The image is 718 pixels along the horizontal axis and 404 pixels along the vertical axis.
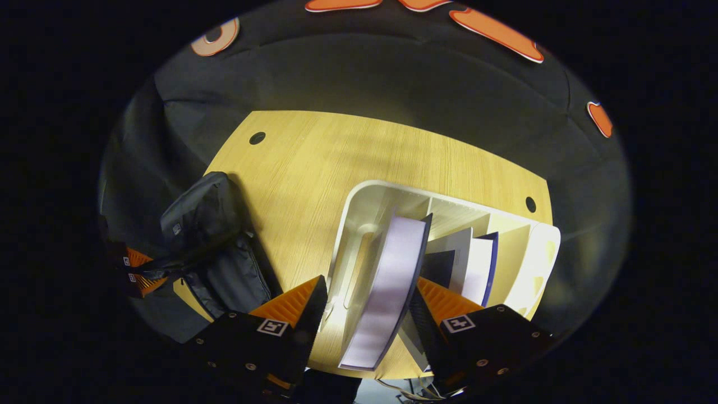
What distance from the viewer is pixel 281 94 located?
14.96 inches

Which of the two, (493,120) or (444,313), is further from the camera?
(493,120)

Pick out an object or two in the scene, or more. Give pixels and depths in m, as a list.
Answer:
- bookshelf [359, 193]: 0.184 m

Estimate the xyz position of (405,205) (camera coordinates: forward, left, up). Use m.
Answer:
(0.214, -0.054, 0.002)

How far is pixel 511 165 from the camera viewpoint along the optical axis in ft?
1.33

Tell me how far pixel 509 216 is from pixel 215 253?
515mm

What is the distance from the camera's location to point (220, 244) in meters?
0.27

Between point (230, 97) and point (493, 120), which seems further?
point (230, 97)

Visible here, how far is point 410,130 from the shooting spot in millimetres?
434

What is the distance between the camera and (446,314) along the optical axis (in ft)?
0.25

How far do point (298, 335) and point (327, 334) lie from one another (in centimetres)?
29.1

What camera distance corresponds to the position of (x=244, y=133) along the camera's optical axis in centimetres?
45.3

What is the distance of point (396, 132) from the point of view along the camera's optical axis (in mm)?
432

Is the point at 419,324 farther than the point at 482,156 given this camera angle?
No

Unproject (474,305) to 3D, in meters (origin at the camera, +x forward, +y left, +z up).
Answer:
(0.079, -0.069, -0.068)

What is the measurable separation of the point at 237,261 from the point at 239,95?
0.57 metres

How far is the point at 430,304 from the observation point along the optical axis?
9.2cm

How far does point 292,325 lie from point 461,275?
0.388ft
